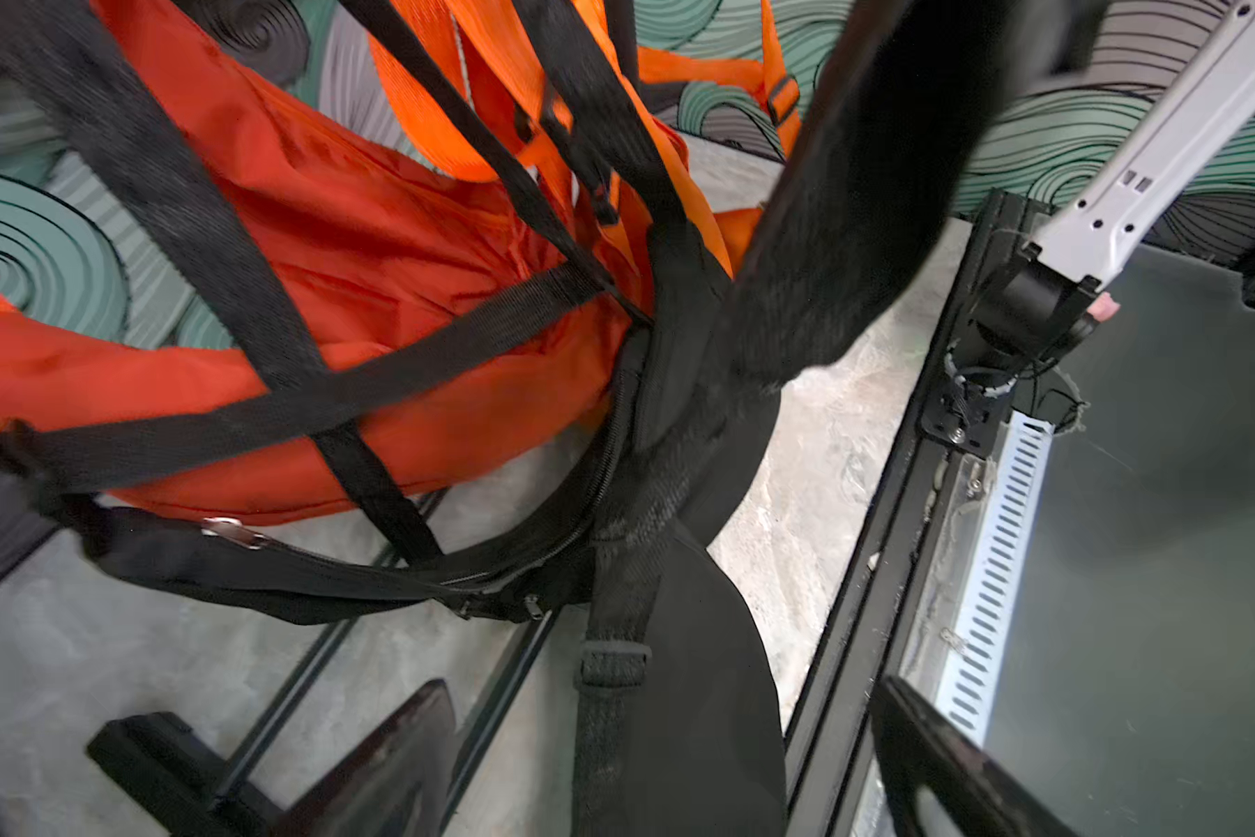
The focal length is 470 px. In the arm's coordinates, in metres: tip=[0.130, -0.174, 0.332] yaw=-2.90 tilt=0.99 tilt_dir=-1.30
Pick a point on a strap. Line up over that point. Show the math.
Strap: pixel (113, 111)
Spot straight below the gripper: (678, 708)
Error right in the picture: about -0.156 m
Error up in the picture: about 0.139 m
Picture right, in the arm's axes = (cos(yaw), sin(yaw)) = (cos(-2.90), sin(-2.90)) = (-0.971, -0.239)
Picture up, in the arm's axes = (-sin(yaw), cos(yaw)) = (0.239, -0.971)
Move = error right * picture right + error up * picture up = -0.156 * (-0.971, -0.239) + 0.139 * (0.239, -0.971) = (0.185, -0.098) m
Target = tip + move = (0.130, -0.174) + (0.185, -0.098) = (0.315, -0.272) m
Length of the move = sqrt(0.185^2 + (-0.098)^2) = 0.209 m
Lined up before moving (within 0.02 m)? 0.209 >= 0.02, so no
